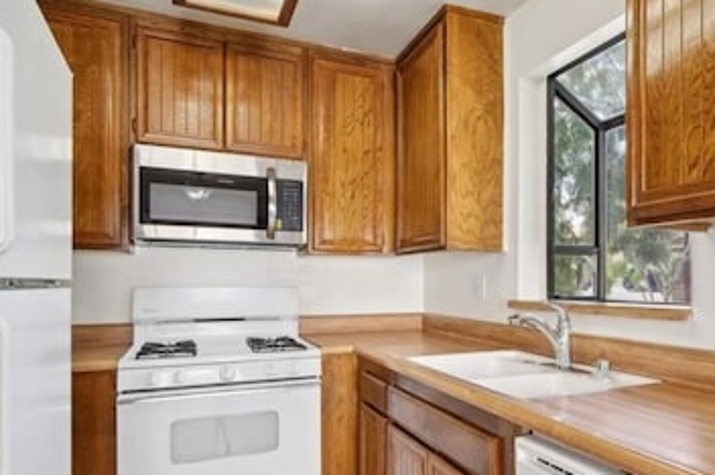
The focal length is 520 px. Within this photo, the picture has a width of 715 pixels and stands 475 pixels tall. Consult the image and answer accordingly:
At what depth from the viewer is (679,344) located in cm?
134

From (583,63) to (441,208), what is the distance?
82cm

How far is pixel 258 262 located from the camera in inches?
114

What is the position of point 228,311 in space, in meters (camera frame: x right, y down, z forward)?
(-0.62, 0.39, 2.78)

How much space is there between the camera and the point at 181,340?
268 cm

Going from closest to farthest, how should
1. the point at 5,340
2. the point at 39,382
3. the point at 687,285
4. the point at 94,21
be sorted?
1. the point at 5,340
2. the point at 39,382
3. the point at 687,285
4. the point at 94,21

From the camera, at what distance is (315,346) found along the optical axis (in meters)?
2.45

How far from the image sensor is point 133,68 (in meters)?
2.58

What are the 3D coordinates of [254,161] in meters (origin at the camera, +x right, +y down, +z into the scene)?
(-0.45, -0.35, 2.64)

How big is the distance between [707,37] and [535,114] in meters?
1.24

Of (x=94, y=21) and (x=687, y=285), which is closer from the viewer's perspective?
(x=687, y=285)

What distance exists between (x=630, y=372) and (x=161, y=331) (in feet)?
7.03

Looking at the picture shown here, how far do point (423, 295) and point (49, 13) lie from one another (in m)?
2.16

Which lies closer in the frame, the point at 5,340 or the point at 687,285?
the point at 5,340

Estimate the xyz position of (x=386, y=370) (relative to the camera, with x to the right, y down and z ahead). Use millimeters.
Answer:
(131, 540, 2079)

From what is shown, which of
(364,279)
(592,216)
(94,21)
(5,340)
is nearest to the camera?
(5,340)

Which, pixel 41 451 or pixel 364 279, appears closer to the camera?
pixel 41 451

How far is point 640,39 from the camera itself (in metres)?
1.19

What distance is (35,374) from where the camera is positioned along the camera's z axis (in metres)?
1.15

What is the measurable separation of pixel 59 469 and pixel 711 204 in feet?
5.22

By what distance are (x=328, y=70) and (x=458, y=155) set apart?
94 centimetres

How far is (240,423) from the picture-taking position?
7.20 feet

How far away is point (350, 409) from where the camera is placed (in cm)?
238
